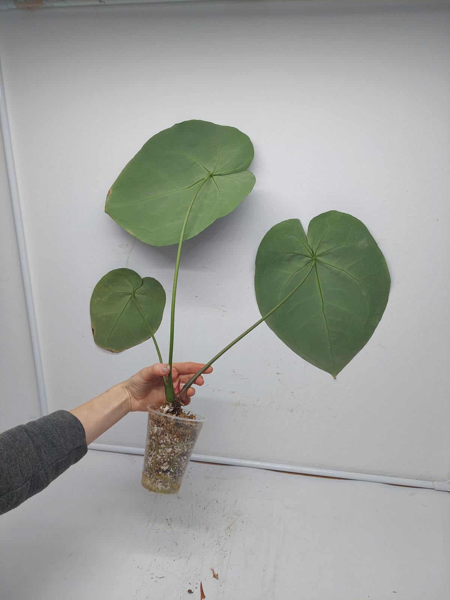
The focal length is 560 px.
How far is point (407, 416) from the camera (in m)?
1.031
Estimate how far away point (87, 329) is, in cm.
110.2
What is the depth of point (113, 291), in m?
1.061
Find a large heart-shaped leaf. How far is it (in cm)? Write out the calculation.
Pixel: (322, 287)
Opposite edges: (311, 220), (335, 376)
Apparent size = √((335 - 311)² + (376 - 220)²) = 158 px
Real size ≈ 27.6 cm
Distance from the camera = focal length × real size / apparent size = 560 × 27.6 / 158 = 97.8 cm
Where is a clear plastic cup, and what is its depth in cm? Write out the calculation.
Pixel: (168, 450)
Opposite edges: (157, 492), (177, 416)
Apparent size = √((177 - 157)² + (492 - 416)²) = 79 px
Real size ≈ 12.1 cm
Distance from the camera = focal length × real size / apparent size = 560 × 12.1 / 79 = 85.8 cm
